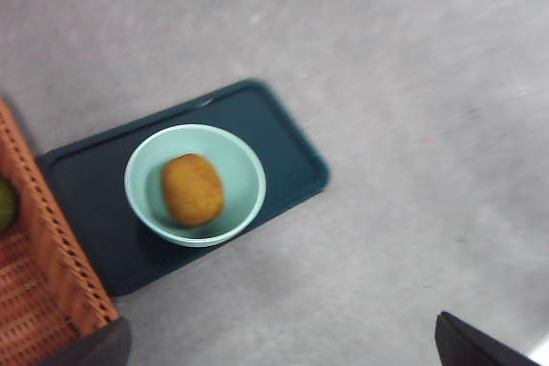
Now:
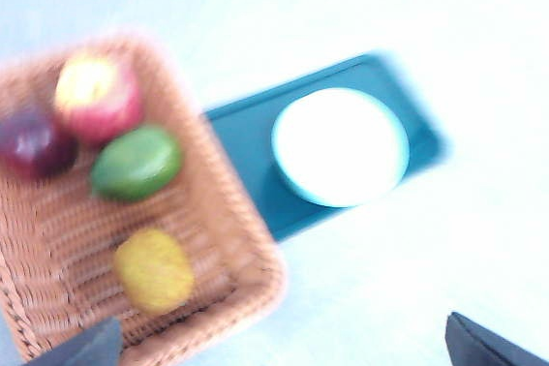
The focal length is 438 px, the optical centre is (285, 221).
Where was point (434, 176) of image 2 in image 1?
[316, 205]
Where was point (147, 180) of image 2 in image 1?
out of view
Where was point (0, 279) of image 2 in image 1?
out of view
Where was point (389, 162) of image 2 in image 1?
[253, 196]
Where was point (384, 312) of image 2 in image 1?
[254, 357]
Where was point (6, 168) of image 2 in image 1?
out of view
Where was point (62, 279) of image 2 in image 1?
out of view
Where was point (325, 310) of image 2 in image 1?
[187, 360]
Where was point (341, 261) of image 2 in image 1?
[209, 304]
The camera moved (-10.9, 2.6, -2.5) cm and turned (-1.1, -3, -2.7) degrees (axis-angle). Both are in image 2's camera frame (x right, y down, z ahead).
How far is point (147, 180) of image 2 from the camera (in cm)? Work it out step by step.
Match in image 1: out of view, so can't triangulate
Depth ≈ 38.3 cm
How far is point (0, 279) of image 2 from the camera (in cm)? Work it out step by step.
Match in image 1: out of view, so can't triangulate
Depth ≈ 32.5 cm
